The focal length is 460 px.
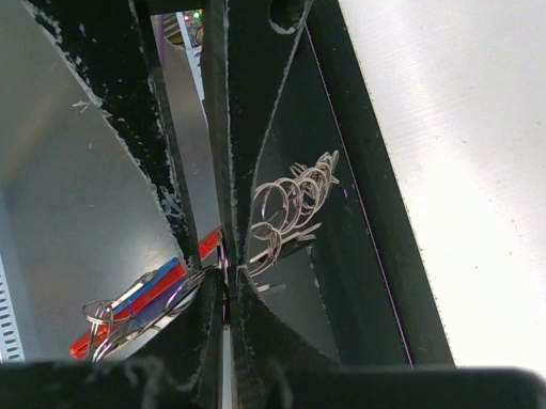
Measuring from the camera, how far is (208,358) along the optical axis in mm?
75

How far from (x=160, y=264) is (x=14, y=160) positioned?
0.830 ft

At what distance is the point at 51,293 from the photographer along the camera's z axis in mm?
556

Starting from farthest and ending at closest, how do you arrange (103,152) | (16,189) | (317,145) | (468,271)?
(16,189)
(103,152)
(317,145)
(468,271)

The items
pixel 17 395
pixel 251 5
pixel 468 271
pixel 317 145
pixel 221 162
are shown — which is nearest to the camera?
pixel 17 395

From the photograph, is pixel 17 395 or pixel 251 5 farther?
pixel 251 5

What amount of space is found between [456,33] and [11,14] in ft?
1.746

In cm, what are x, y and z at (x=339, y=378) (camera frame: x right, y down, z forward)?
(0.5, 1.2, 3.3)

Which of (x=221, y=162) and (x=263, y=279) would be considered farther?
(x=263, y=279)

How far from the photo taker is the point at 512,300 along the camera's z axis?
16.15 inches

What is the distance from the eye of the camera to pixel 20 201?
0.570 meters

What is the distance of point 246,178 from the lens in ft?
0.379

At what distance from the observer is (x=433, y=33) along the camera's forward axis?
429mm

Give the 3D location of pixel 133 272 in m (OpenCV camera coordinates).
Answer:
(-0.163, 0.079, 0.520)

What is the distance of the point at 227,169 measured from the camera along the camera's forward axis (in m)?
0.112

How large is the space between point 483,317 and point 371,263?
4.13 inches

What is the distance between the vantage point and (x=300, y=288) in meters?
0.463

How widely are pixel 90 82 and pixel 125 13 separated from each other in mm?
16

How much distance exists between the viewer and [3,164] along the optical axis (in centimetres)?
57.9

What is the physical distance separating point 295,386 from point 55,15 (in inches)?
2.90

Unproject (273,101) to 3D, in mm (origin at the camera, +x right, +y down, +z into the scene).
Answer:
(0, -22, 102)

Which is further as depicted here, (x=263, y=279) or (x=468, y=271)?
(x=263, y=279)

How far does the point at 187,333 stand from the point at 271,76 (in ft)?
0.179
